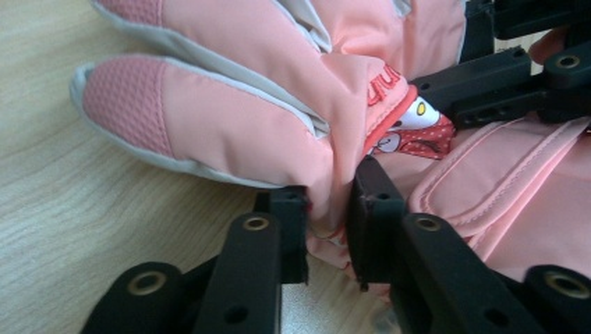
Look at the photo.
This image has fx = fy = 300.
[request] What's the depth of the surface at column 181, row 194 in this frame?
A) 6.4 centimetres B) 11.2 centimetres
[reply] B) 11.2 centimetres
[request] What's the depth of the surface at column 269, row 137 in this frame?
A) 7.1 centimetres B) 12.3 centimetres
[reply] A) 7.1 centimetres
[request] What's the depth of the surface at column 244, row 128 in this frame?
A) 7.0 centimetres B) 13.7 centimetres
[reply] A) 7.0 centimetres
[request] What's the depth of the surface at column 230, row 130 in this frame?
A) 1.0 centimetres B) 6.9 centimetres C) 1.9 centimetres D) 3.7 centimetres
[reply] B) 6.9 centimetres
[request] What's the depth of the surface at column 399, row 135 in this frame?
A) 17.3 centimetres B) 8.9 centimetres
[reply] B) 8.9 centimetres
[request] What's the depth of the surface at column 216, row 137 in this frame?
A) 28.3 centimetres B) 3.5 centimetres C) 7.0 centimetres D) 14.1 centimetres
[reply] C) 7.0 centimetres
